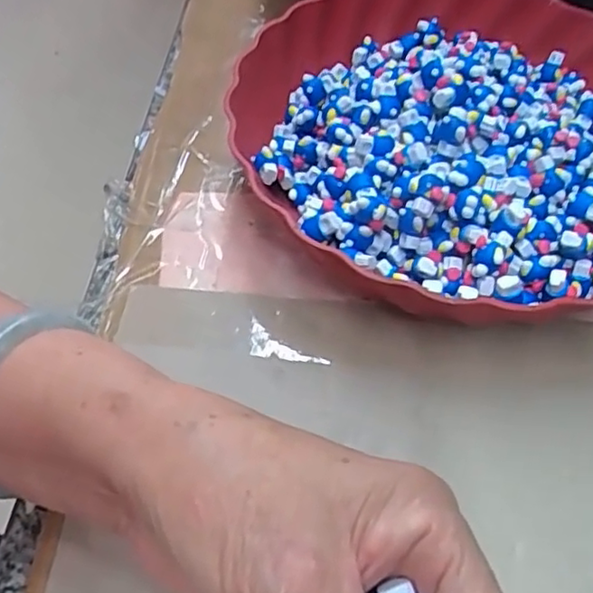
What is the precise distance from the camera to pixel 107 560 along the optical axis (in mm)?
238

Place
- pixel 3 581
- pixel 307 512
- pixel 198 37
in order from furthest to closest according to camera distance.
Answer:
pixel 198 37
pixel 3 581
pixel 307 512

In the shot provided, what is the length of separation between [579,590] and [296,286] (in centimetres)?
18.0

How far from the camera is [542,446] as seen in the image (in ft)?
0.89

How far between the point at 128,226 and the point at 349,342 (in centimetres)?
13.1

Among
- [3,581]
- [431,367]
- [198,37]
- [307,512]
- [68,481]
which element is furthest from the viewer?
[198,37]

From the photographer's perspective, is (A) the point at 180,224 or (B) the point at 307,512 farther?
(A) the point at 180,224

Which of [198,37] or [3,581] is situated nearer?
[3,581]

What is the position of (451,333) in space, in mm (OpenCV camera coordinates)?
(73, 17, 301)

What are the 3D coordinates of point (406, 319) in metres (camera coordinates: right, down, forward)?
(0.053, 0.011, 0.306)

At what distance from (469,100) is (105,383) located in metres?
0.23

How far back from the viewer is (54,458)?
0.19 meters

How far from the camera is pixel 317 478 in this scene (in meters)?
0.16

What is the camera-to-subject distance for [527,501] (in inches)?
10.19

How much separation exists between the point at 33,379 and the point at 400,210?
0.574ft

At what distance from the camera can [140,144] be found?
38.6 centimetres

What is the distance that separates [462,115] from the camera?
30.8 centimetres

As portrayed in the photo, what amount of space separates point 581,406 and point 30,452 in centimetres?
22.5

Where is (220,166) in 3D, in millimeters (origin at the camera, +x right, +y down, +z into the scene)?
(-42, -72, 368)

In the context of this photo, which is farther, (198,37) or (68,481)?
(198,37)

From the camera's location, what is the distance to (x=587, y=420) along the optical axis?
0.911 ft

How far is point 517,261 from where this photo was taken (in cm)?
29.4

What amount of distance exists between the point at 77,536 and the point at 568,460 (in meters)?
0.20
